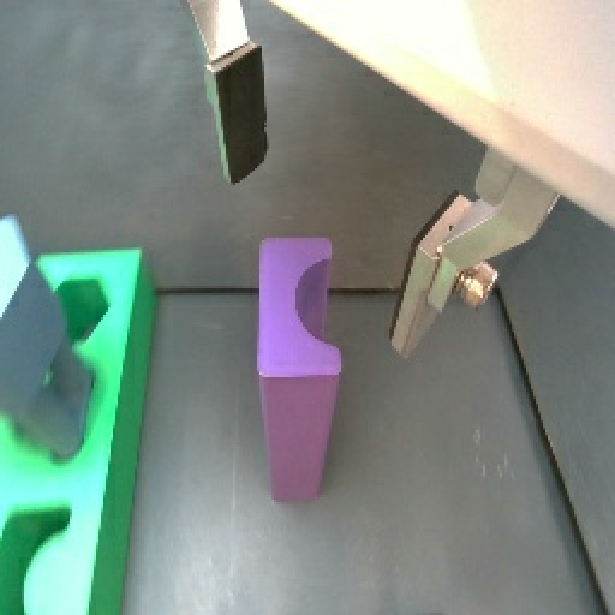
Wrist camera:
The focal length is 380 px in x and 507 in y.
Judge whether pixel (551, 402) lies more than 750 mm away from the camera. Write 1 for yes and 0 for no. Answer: 0
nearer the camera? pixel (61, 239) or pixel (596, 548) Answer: pixel (596, 548)
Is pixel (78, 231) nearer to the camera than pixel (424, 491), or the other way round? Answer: pixel (424, 491)
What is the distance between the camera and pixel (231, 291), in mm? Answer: 362
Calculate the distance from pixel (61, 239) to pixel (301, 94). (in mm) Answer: 239
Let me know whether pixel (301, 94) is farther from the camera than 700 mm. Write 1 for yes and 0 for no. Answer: 0
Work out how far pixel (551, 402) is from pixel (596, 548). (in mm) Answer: 80
